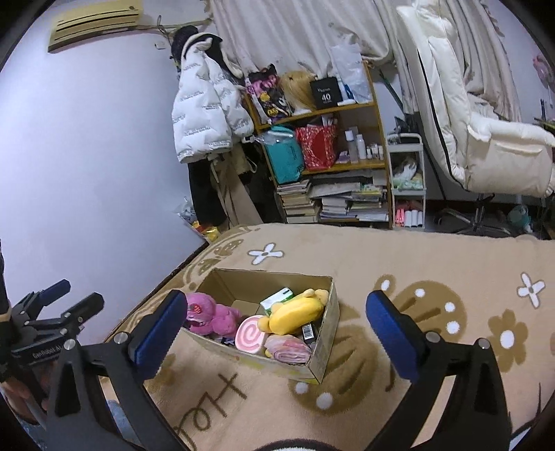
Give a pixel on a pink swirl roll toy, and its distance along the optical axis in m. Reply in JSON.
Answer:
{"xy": [250, 334], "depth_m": 0.326}

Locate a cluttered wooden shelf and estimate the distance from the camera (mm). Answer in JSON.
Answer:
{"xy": [330, 153], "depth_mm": 1091}

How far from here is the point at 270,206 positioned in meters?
1.427

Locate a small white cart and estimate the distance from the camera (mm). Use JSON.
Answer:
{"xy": [409, 184], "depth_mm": 917}

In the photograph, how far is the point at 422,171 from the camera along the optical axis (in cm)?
85.8

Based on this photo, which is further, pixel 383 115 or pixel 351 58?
pixel 383 115

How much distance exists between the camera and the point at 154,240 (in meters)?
1.241

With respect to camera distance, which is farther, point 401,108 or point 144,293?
point 144,293

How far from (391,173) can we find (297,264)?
2.518 feet

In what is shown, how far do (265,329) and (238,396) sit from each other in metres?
0.139

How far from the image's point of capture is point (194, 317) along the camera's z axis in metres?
0.307

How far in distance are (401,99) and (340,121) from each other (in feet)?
1.355

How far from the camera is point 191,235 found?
4.824 ft

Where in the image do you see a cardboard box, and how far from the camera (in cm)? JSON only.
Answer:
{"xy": [324, 350], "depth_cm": 26.8}

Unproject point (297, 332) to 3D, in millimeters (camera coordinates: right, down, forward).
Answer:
(33, 164, 314)

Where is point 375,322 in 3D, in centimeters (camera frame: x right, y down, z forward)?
(4.9, 4.6, 9.2)

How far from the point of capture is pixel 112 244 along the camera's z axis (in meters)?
1.006

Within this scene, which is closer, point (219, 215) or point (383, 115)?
point (383, 115)

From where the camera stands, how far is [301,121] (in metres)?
1.072

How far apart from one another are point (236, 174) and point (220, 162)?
131 mm

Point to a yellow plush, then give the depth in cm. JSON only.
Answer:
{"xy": [297, 311], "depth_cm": 28.8}

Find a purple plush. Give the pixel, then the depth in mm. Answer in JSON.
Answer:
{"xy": [212, 314], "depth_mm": 322}

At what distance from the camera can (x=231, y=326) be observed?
0.331 meters
